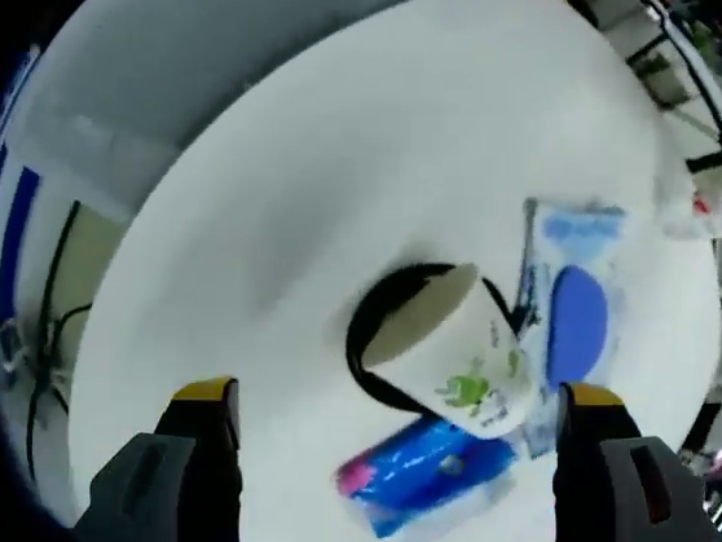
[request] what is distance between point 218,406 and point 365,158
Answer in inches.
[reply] 6.6 in
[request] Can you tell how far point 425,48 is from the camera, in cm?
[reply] 17.8 cm
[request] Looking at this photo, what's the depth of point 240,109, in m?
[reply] 0.173 m
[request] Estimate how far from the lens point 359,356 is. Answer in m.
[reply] 0.170 m
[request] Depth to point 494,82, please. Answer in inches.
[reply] 7.1 in
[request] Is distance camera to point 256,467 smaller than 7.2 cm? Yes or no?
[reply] no
